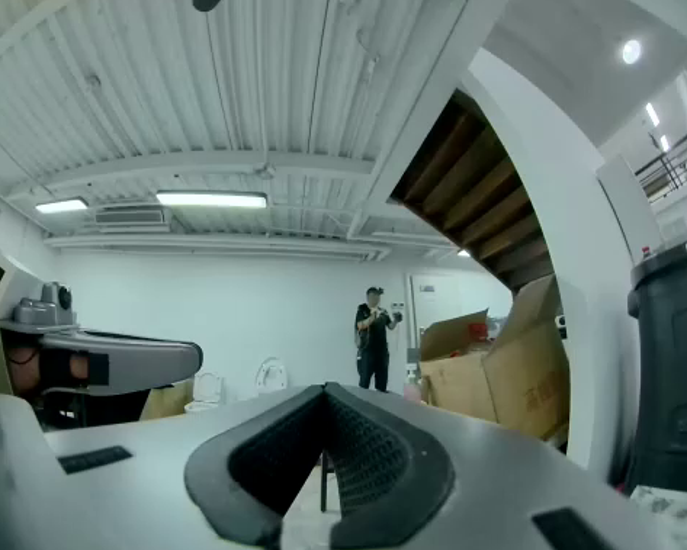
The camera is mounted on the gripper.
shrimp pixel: shrimp not visible
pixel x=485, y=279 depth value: 414 cm
